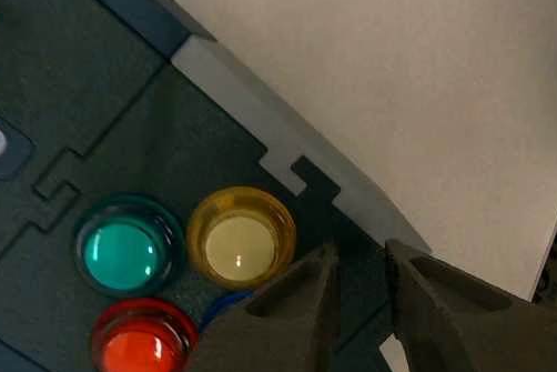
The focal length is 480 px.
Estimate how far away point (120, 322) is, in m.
0.145
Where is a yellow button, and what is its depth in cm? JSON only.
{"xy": [240, 250], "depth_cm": 14.1}
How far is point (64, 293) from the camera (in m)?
0.146
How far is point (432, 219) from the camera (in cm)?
24.7
